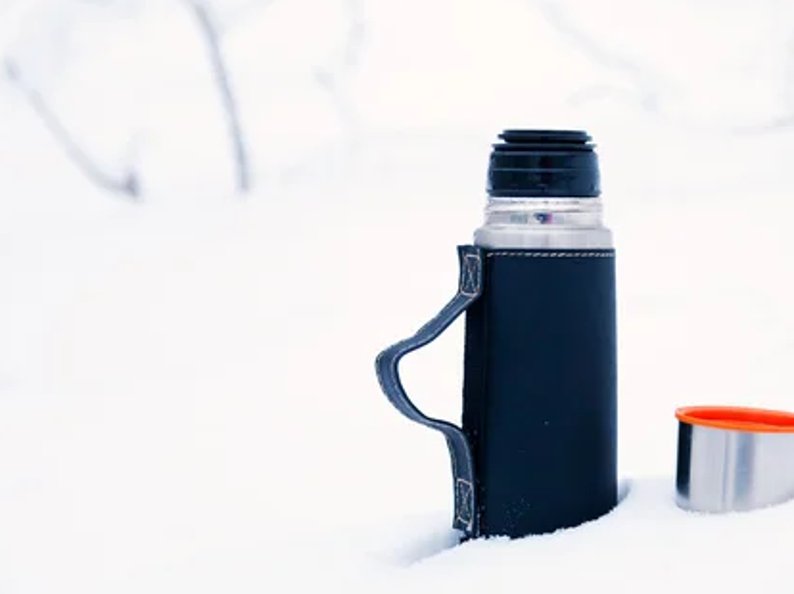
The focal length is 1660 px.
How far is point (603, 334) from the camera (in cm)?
93.8
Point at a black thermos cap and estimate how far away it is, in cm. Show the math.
Pixel: (543, 165)
Edge pixels: (490, 165), (599, 165)
Span in pixels = 599 - 490 = 109 px
True span: about 6.1 cm
Depth = focal length * true span / span in pixels = 1660 * 6.1 / 109 = 92.9 cm
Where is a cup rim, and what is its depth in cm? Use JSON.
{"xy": [747, 418], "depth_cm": 94.9}
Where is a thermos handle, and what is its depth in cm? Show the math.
Pixel: (415, 414)
Edge pixels: (453, 525), (457, 250)
Span in pixels = sqrt((457 - 453)^2 + (525 - 250)^2) = 275 px
True span: about 15.4 cm
Depth = focal length * true span / span in pixels = 1660 * 15.4 / 275 = 93.0 cm
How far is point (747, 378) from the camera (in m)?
1.348
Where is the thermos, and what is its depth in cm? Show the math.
Pixel: (530, 345)
Edge pixels: (514, 537), (545, 131)
Span in pixels = sqrt((545 - 514)^2 + (537 - 131)^2) = 407 px
True span: about 22.6 cm
Depth = focal length * true span / span in pixels = 1660 * 22.6 / 407 = 92.2 cm
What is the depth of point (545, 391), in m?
0.917
